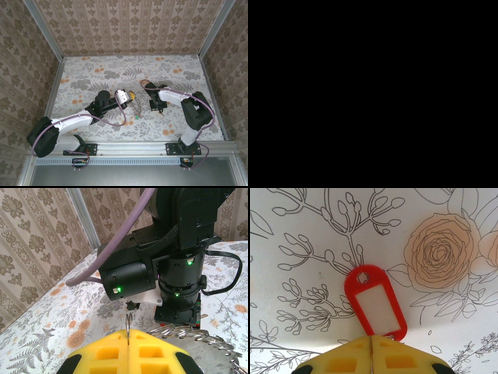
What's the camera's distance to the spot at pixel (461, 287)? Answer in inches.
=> 4.0 in
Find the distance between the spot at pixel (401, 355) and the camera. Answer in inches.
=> 2.8 in
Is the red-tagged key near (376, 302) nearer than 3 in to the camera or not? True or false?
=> False
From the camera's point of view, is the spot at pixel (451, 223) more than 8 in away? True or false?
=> False
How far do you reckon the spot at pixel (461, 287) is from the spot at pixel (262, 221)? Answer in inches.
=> 4.0 in
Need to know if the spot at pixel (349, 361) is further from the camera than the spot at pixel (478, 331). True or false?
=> False
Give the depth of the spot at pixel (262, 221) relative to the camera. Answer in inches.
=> 2.8 in
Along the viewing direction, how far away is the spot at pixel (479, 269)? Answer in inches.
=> 3.9 in
